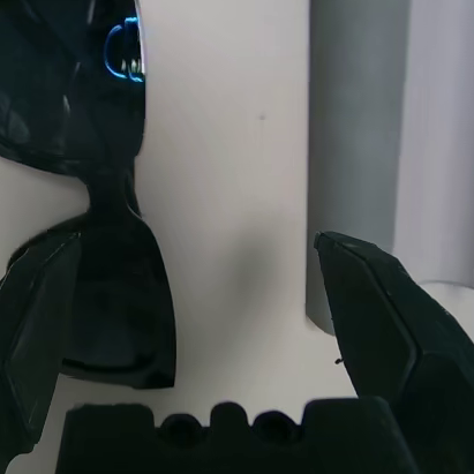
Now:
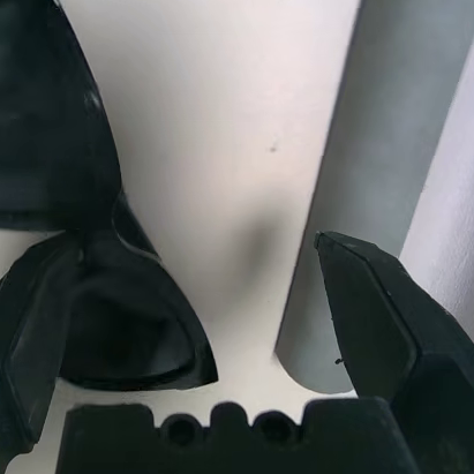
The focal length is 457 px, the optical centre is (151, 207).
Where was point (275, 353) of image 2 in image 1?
[307, 318]
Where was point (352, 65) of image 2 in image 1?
[315, 28]
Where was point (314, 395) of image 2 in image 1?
hidden
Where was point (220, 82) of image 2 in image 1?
[201, 59]
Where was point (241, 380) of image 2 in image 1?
[280, 349]
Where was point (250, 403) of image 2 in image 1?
[294, 374]
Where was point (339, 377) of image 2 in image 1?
hidden
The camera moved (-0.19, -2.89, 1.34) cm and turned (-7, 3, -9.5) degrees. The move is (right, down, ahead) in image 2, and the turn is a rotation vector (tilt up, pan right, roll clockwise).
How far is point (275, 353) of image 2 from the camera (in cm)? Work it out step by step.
Same point in image 1: (307, 318)
Lens distortion: small
Without the rotation = (307, 318) rotated by (7, -3, 9.5) degrees = (262, 280)
Shift in y = 280 - 353 = -73 px
Pixels from centre = 280 - 207 = 73 px
Depth = (focal length * move down - pixels from centre * move ahead) / shift = (457 * (-2.89) - 73 * 1.34) / (-73) = (-1320.73 - 97.82) / (-73) = -1418.55 / (-73) = 19.4 cm
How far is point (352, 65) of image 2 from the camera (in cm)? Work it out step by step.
Same point in image 1: (315, 28)
Lens distortion: small
Without the rotation = (315, 28) rotated by (7, -3, 9.5) degrees = (329, -6)
Shift in y = -6 - 65 = -71 px
Pixels from centre = -6 - 207 = -213 px
Depth = (focal length * move down - pixels from centre * move ahead) / shift = (457 * (-2.89) - (-213) * 1.34) / (-71) = (-1320.73 - (-285.42)) / (-71) = -1035.31 / (-71) = 14.6 cm
